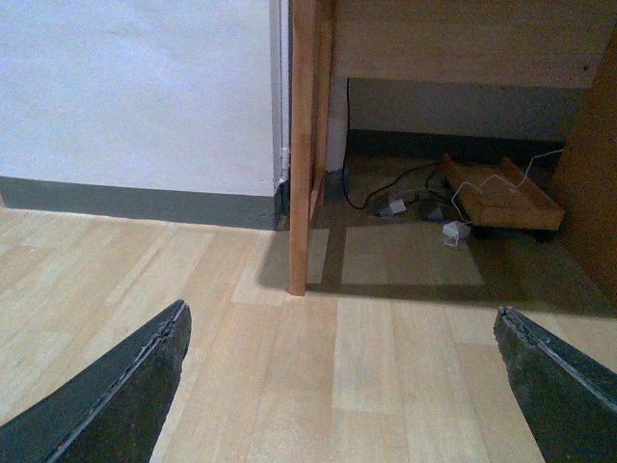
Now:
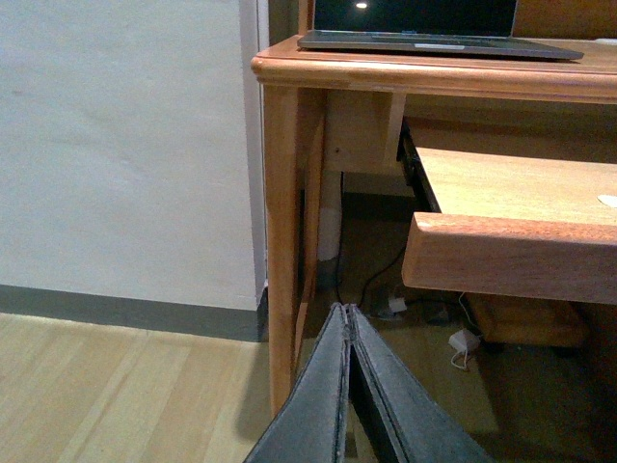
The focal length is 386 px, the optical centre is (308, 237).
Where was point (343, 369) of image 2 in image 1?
on the gripper
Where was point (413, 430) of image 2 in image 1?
on the gripper
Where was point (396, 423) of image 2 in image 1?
on the gripper
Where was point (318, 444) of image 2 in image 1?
on the gripper
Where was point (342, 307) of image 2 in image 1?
on the gripper
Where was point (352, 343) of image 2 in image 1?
on the gripper
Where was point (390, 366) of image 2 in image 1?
on the gripper
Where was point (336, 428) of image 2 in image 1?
on the gripper
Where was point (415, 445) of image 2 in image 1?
on the gripper
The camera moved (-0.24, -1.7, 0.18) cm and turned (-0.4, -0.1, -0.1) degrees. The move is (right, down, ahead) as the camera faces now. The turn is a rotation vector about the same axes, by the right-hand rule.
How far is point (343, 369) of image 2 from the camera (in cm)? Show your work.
In image 1: it moves with the camera, so can't triangulate
Estimated depth ≈ 7.6 cm
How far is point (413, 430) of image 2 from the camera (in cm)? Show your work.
In image 1: it moves with the camera, so can't triangulate
Estimated depth ≈ 6.1 cm
